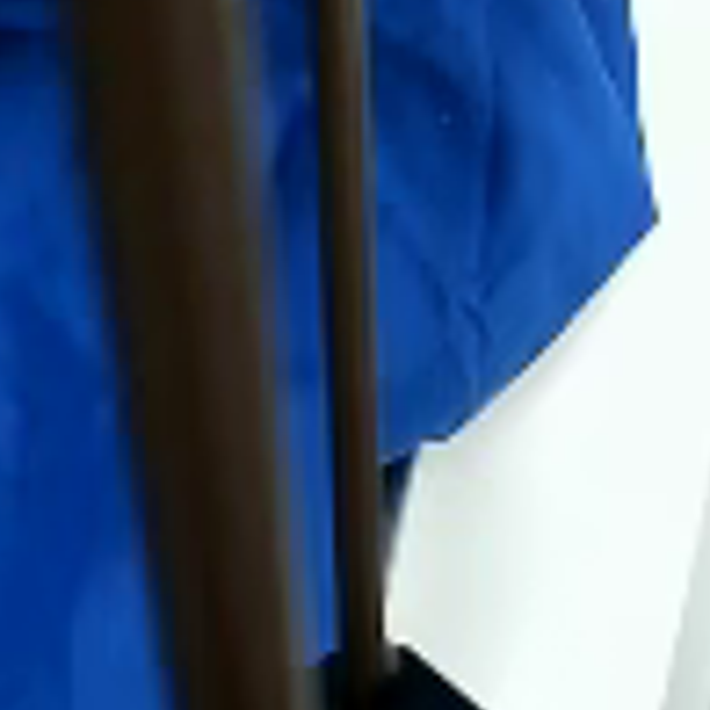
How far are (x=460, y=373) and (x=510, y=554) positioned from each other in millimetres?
53

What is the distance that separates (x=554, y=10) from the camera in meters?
0.267

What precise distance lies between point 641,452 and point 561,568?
25 millimetres

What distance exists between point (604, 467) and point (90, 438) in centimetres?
9.9

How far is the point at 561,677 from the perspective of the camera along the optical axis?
31.0 cm

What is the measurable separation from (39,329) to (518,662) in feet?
0.352

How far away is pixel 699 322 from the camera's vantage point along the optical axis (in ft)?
1.034

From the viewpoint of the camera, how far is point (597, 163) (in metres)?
0.275

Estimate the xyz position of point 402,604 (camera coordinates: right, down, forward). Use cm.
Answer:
(0.8, 4.3, 29.8)

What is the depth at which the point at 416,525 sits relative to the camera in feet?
0.975

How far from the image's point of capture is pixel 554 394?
0.305m

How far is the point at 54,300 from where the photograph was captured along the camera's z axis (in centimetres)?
25.8

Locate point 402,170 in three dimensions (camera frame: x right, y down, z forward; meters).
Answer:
(0.007, -0.027, 0.256)

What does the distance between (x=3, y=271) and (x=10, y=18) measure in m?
0.036

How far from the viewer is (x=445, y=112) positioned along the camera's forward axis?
25.8 cm

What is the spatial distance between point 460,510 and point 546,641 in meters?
0.030

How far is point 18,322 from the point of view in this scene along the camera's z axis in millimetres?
256

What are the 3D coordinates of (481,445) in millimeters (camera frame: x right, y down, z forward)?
(22, 16, 301)
